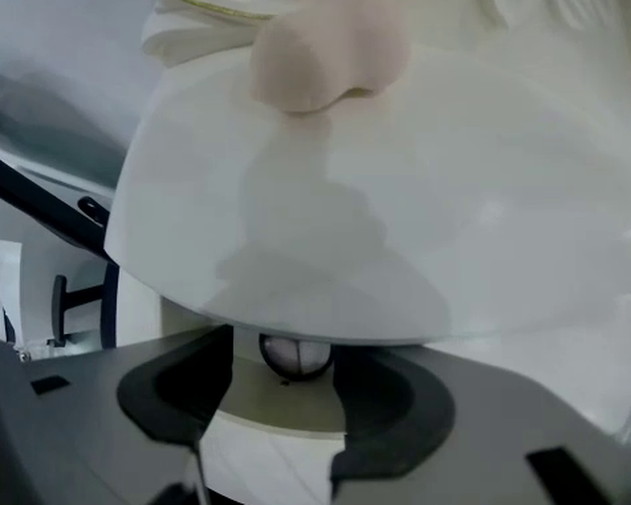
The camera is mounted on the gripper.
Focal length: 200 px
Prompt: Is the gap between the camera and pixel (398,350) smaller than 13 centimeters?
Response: Yep

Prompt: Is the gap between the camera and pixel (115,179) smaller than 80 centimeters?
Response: Yep

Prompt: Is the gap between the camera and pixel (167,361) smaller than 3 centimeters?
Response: Nope

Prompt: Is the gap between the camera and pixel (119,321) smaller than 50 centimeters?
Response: Yep

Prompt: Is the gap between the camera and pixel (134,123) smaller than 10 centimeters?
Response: Nope

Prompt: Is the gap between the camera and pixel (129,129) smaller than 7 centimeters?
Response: Nope

